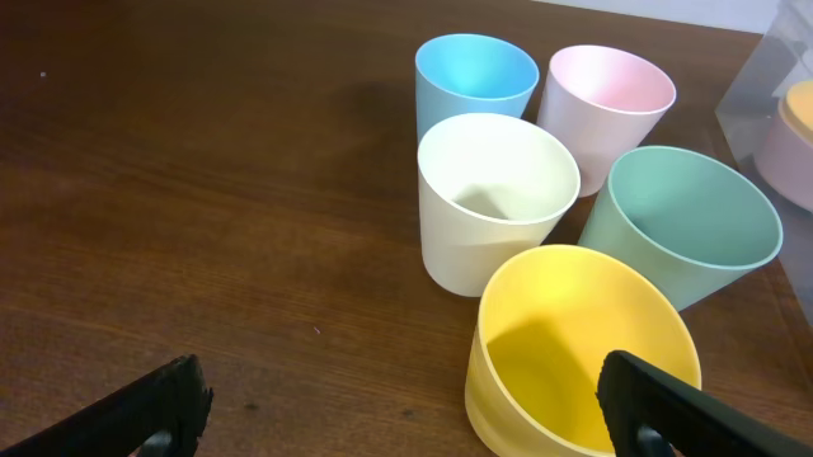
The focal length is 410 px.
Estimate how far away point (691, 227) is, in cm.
22.7
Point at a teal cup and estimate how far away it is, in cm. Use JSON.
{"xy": [684, 221], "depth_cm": 23.1}
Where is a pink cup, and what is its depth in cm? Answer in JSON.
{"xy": [628, 99], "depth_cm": 27.9}
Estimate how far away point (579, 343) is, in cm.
19.3
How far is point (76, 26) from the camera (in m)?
0.420
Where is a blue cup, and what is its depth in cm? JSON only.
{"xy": [475, 71], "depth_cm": 28.5}
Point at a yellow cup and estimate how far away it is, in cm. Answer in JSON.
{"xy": [572, 306], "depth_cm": 18.4}
